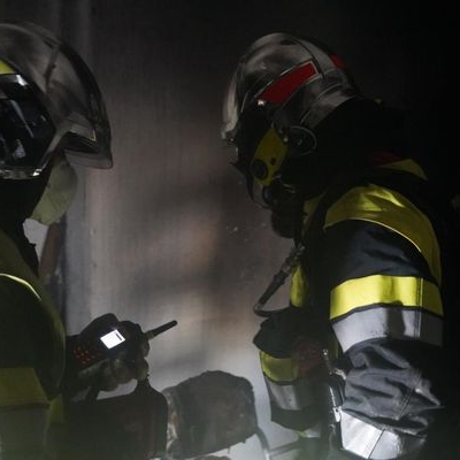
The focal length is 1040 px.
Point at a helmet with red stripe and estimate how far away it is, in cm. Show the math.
Pixel: (280, 107)
Opposite edges: (250, 192), (305, 38)
Size in the image = sqrt((305 - 250)**2 + (192 - 38)**2) = 164 px
Real size ~ 30.2 cm
Depth = focal length * real size / size in the image = 1040 * 30.2 / 164 = 191.5 cm
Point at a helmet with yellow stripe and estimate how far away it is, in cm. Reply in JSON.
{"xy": [16, 101], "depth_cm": 157.5}
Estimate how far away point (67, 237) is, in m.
2.35
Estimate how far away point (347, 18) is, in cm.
225.0
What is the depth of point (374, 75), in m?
2.26
